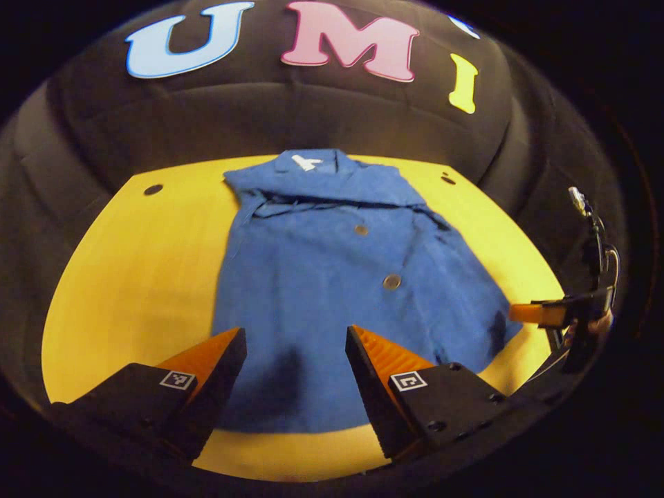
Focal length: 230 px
The table located at (131, 277) lies at roughly 22.1 cm from the camera.
Of the spot at pixel (283, 183) and the spot at pixel (246, 145), the one with the larger depth is the spot at pixel (246, 145).
As for the spot at pixel (159, 272) and the spot at pixel (364, 148), the farther away is the spot at pixel (364, 148).
Looking through the camera, the spot at pixel (462, 140) is about 64.5 cm away.
The range from the camera to the spot at pixel (191, 292) is 22.8 cm.
From where the picture was taken, the spot at pixel (273, 322) is about 21.5 cm away.
The 3D distance between the table located at (131, 277) and the spot at pixel (159, 272) comes to 5.4 cm.
